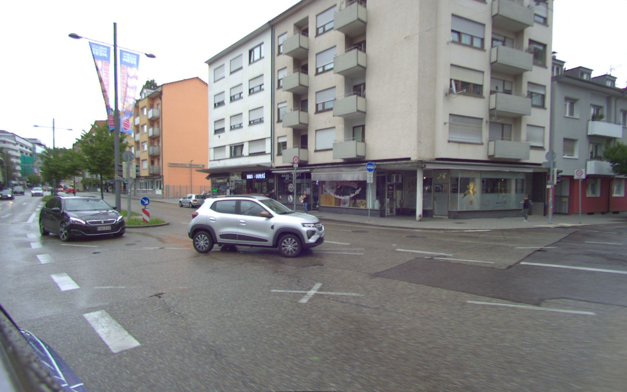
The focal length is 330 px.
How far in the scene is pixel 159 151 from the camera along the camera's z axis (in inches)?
2028

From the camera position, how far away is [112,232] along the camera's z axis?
1129 cm

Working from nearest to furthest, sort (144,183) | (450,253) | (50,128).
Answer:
(450,253)
(50,128)
(144,183)

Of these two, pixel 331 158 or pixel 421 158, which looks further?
pixel 331 158

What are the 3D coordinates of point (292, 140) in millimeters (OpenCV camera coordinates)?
(-1332, -4389, 27336)

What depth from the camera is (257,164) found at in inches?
1229

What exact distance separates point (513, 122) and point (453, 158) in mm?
6790

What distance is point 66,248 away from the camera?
9.72m

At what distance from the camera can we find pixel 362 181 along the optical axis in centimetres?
2114

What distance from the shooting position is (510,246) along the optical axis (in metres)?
10.3

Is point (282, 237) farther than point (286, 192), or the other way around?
point (286, 192)

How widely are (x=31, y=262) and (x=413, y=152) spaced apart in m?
17.5

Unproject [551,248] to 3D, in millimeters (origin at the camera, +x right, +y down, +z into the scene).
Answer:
(7244, 1561, 9737)

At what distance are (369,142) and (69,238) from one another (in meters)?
16.7

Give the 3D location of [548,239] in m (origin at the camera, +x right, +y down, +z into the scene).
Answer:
(9.11, 1.65, 12.39)

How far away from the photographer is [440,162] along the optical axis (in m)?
18.8

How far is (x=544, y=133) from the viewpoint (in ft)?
76.5

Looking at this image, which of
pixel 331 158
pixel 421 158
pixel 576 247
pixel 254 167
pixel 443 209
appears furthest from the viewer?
pixel 254 167

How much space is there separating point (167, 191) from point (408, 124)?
141 feet

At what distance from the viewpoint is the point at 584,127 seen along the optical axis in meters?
25.3

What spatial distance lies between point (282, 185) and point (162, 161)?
2978 centimetres

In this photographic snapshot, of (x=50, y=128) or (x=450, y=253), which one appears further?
(x=50, y=128)

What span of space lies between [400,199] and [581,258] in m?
11.0
